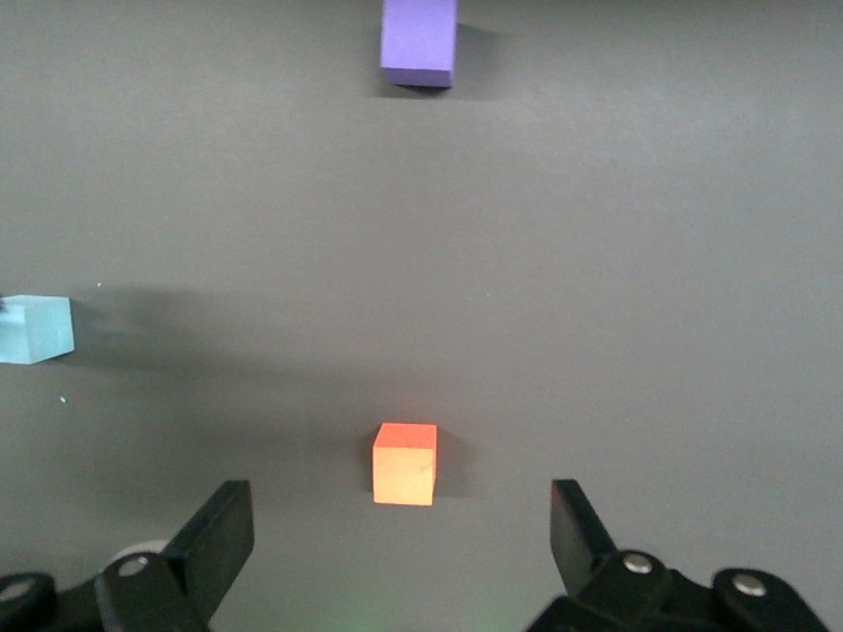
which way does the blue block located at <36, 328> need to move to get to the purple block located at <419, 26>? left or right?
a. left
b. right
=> b
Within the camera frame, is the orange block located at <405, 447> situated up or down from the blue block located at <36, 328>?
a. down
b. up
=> a
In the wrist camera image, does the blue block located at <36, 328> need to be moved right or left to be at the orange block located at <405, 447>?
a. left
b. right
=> b
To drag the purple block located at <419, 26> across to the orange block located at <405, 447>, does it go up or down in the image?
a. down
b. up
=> a
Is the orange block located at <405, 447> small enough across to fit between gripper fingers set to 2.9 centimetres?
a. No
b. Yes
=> a
